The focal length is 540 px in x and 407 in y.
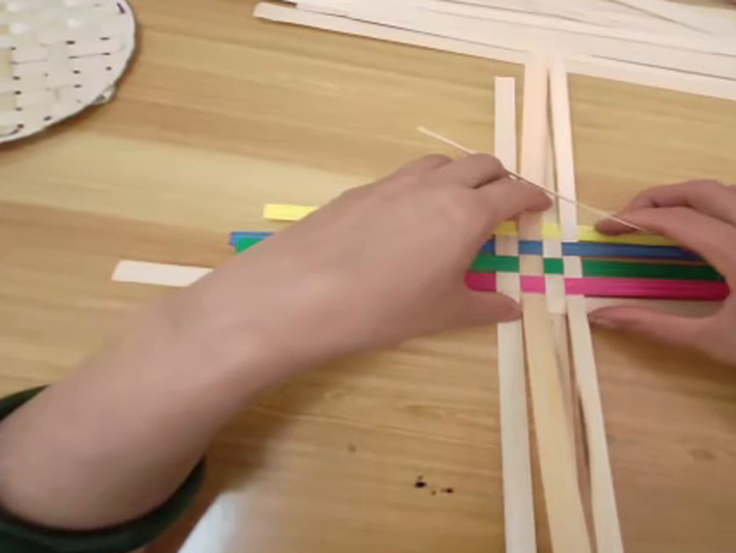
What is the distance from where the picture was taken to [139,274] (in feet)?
0.766

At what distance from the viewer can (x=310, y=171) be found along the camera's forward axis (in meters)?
0.271

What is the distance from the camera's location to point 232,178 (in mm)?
270

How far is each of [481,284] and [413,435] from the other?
0.088 meters

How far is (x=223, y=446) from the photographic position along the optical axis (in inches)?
9.29

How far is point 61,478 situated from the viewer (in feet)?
0.516

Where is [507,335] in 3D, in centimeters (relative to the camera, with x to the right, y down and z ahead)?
(6.2, 3.4, 23.8)

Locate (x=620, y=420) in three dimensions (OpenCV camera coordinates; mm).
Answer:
(108, 82, 225)

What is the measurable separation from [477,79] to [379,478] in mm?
265

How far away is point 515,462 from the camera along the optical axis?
0.217m

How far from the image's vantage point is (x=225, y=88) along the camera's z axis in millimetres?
291

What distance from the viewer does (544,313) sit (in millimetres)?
239

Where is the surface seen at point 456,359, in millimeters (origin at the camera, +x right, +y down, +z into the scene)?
(39, 47, 237)

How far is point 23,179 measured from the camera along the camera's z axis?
27.9 cm
